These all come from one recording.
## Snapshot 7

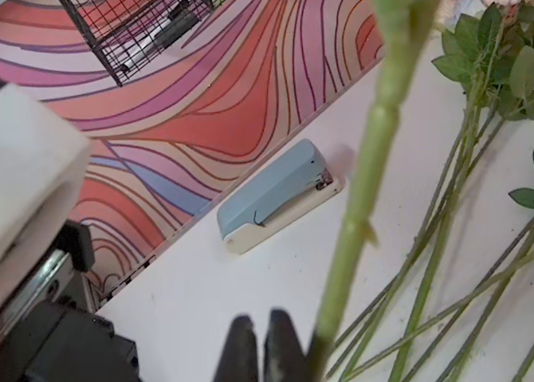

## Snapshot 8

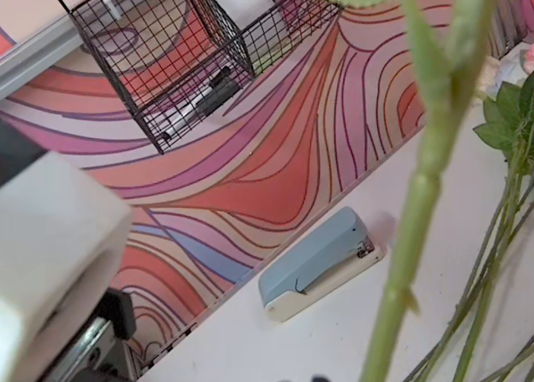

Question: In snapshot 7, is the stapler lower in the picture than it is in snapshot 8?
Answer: no

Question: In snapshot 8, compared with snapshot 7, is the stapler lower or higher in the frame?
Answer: lower

